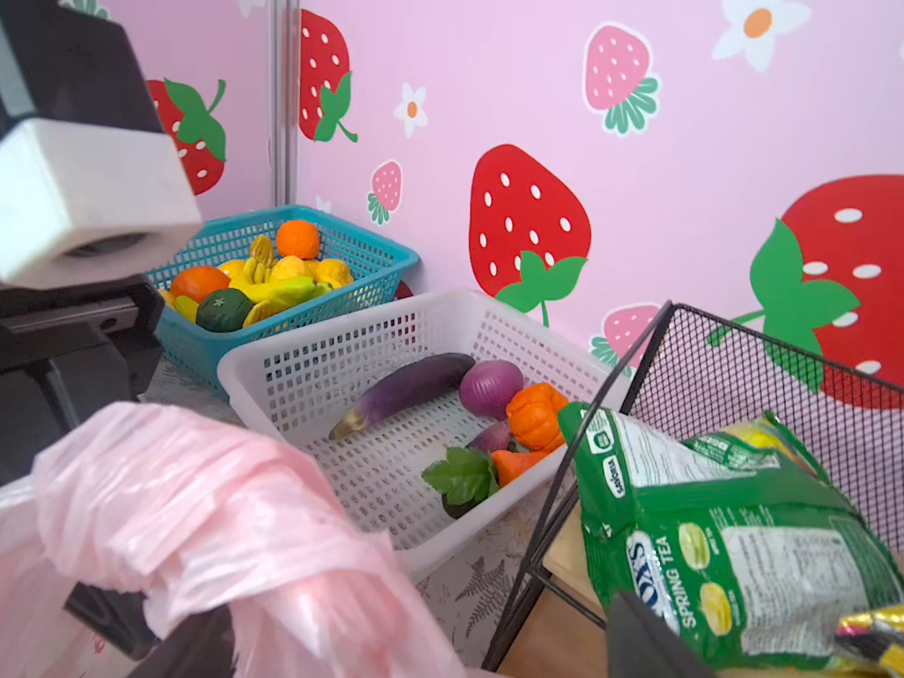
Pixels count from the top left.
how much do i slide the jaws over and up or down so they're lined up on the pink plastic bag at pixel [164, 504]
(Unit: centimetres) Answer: Depth aside, aligning with the pink plastic bag needs a move of 4.8 cm to the left and 2.0 cm up.
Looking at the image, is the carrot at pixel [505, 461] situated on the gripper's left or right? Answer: In the photo, the carrot at pixel [505, 461] is found to the right of the gripper.
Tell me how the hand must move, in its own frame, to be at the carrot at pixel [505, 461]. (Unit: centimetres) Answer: In gripper coordinates, the offset from the fingertips to the carrot at pixel [505, 461] is 8.1 cm to the right, 19.0 cm down and 27.6 cm forward.
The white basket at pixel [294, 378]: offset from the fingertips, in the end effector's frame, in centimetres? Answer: In the end effector's own frame, reaching the white basket at pixel [294, 378] takes a move of 12.0 cm to the left, 15.9 cm down and 36.2 cm forward.
